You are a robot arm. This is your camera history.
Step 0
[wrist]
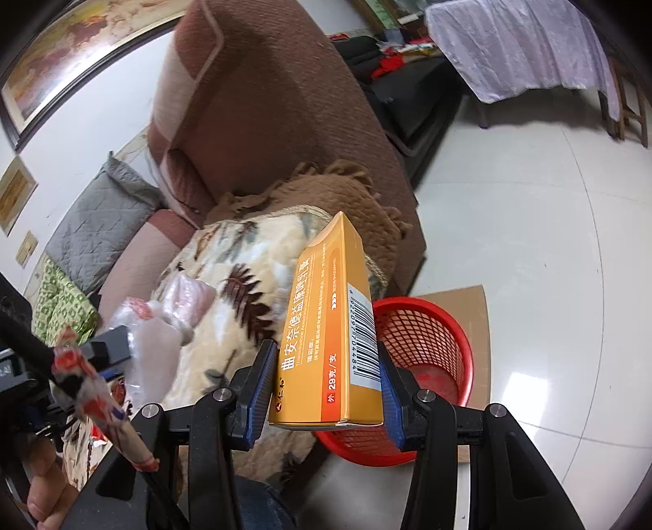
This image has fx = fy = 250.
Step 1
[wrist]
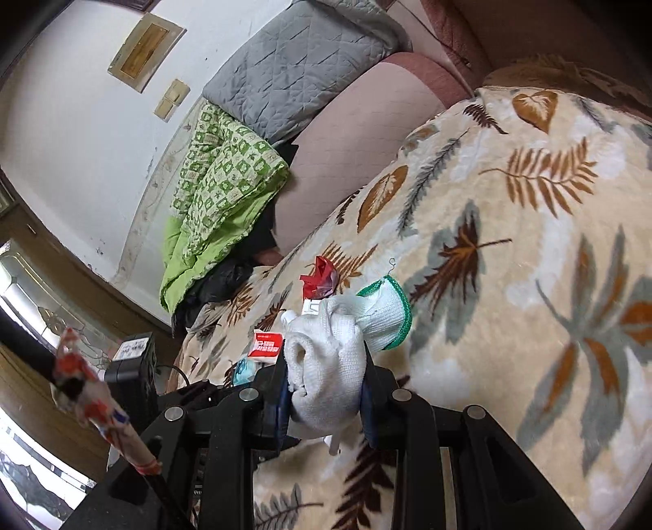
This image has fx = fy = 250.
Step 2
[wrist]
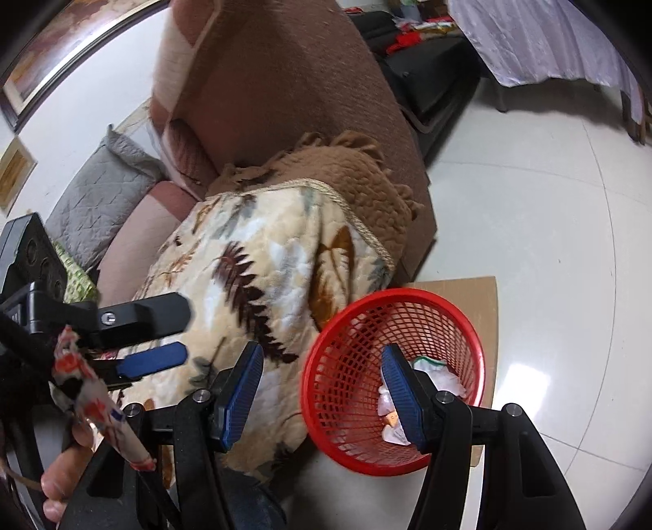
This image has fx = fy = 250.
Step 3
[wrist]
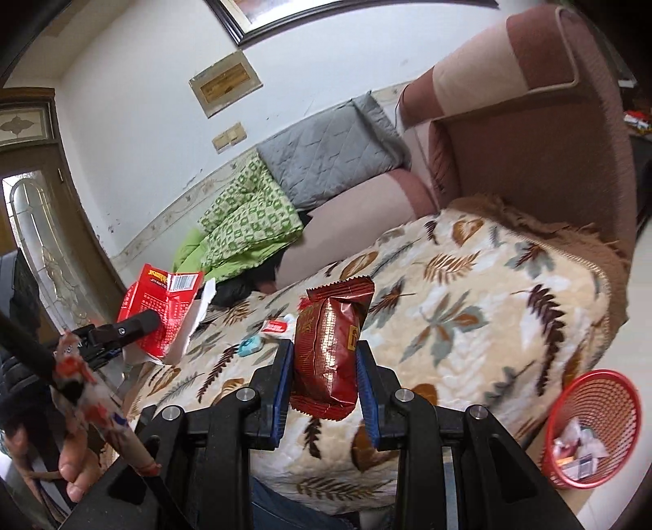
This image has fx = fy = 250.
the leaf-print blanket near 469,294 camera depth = 16.3in
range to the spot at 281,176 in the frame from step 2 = 15.8in
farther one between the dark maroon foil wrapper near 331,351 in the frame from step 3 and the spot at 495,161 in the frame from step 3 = the spot at 495,161 in the frame from step 3
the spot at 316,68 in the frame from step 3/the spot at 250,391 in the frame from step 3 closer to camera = the spot at 250,391 in the frame from step 3
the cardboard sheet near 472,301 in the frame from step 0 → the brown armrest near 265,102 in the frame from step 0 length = 22.0in
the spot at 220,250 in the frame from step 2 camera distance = 14.4in
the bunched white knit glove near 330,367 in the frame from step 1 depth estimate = 3.5in
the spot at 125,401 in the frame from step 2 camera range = 12.3in
